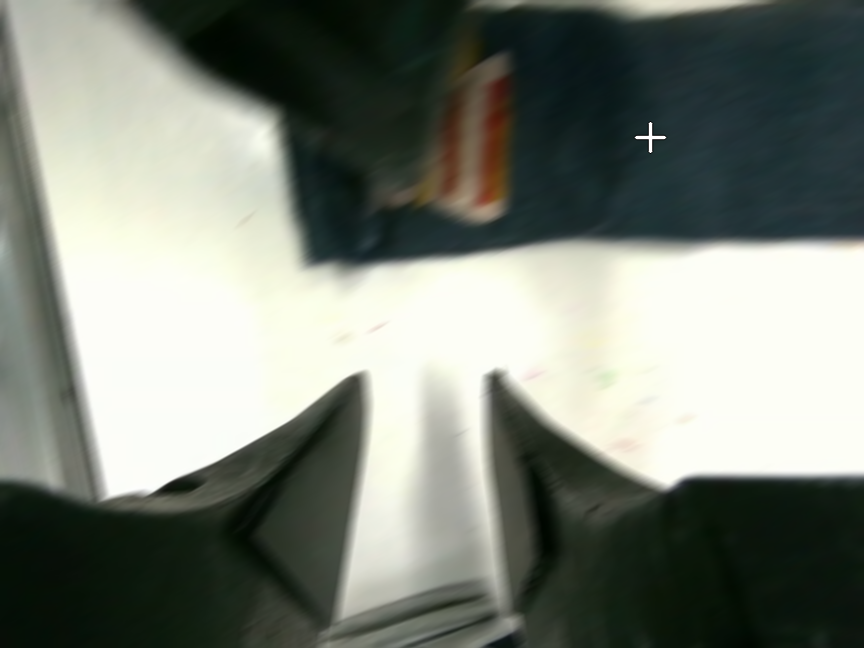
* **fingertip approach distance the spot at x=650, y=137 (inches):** 3.4
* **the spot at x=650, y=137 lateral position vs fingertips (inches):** right 3.0
